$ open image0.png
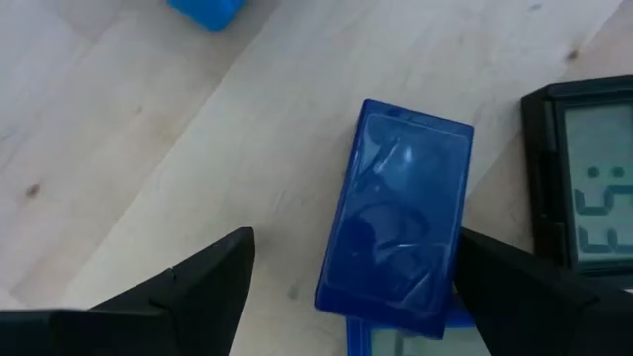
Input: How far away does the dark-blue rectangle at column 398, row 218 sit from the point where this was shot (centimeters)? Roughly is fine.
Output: Estimated at 9 cm.
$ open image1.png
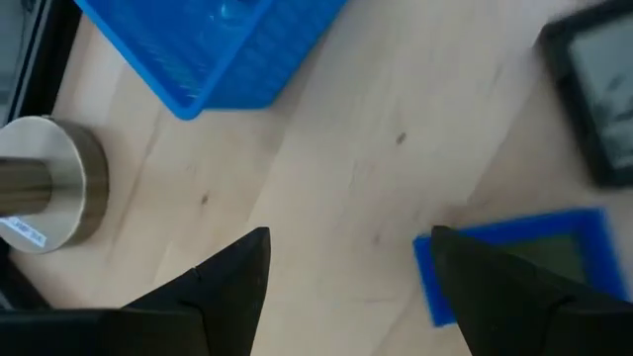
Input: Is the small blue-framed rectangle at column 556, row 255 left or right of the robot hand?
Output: right
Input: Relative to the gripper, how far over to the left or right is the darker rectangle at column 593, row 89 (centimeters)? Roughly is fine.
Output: About 9 cm right, I think.
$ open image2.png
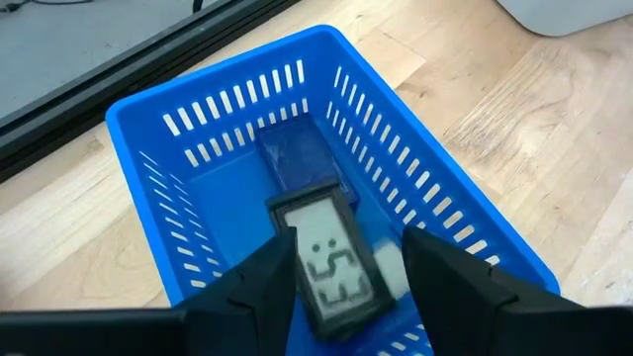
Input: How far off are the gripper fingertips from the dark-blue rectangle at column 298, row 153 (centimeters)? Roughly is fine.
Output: I'd put it at 8 cm.
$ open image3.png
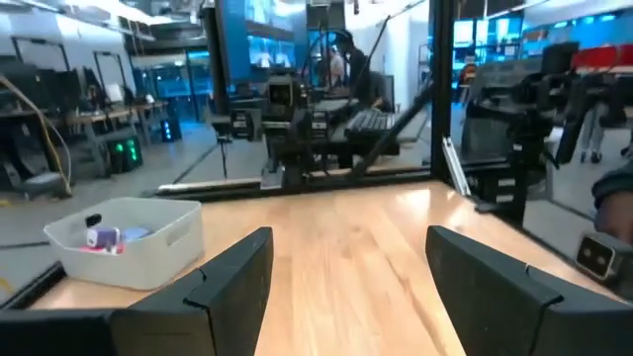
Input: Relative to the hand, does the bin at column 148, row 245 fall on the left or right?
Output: Should be left.
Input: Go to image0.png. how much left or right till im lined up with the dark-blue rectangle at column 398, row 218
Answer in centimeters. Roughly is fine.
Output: That's 1 cm right.
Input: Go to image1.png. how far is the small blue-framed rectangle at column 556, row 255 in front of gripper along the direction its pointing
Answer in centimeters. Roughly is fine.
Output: 1 cm more.
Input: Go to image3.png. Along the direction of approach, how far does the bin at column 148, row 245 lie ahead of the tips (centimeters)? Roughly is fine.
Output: Approx. 27 cm.
